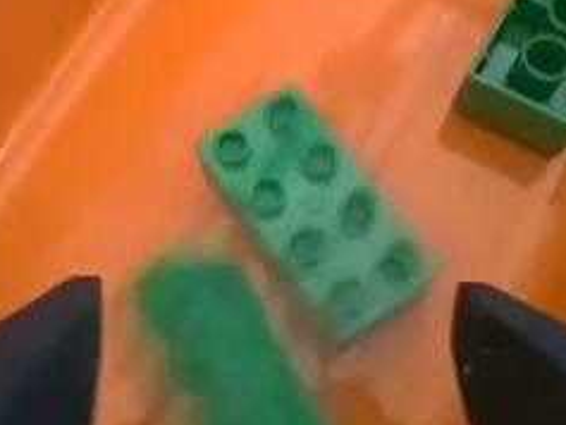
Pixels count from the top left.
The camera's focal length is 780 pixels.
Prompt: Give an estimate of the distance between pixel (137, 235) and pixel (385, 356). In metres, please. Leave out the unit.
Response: 0.076

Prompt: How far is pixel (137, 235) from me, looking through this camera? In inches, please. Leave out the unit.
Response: 8.6

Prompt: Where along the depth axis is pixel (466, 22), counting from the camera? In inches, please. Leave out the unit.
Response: 9.2

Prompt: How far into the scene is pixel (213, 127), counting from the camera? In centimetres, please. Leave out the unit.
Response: 22.7

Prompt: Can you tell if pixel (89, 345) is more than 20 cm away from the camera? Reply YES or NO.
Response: NO

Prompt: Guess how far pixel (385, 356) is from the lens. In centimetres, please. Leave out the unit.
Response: 20.8

